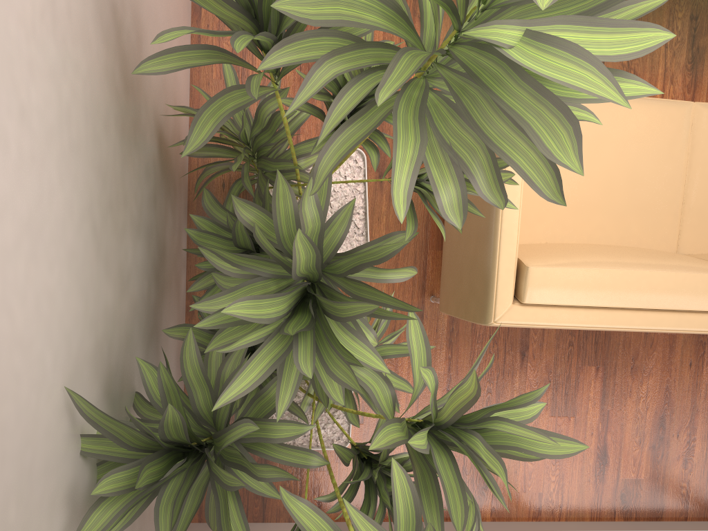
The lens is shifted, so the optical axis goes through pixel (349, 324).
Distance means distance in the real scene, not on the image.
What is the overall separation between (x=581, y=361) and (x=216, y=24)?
2.17 metres

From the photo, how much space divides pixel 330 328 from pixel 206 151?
1093mm

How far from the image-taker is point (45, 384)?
1.06 m

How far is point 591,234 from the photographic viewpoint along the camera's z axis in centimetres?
235

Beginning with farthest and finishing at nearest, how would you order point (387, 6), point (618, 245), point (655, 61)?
point (655, 61)
point (618, 245)
point (387, 6)

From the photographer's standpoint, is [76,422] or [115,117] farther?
[115,117]

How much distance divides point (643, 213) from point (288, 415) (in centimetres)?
159

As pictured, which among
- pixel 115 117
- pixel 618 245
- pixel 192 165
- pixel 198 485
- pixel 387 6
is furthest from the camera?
pixel 192 165

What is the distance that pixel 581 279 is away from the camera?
6.30 feet

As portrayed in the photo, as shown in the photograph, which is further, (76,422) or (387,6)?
(76,422)

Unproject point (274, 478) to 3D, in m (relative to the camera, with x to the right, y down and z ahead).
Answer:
(-0.17, 0.34, 1.37)

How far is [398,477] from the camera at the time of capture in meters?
1.20

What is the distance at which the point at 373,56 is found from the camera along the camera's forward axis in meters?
1.03

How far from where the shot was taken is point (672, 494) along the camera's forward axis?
296 centimetres

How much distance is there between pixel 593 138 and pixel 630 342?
104 cm

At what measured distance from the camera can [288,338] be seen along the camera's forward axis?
132 cm

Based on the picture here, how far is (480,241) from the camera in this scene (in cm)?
204

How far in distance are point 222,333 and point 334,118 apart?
0.62 meters

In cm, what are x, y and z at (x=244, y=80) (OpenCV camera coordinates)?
(-44, -102, 254)

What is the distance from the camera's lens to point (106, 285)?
142cm

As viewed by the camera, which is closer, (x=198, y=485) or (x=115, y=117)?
(x=115, y=117)

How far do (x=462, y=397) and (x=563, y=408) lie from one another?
1700 mm

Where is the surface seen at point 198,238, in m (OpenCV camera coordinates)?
(-0.45, -0.26, 1.83)
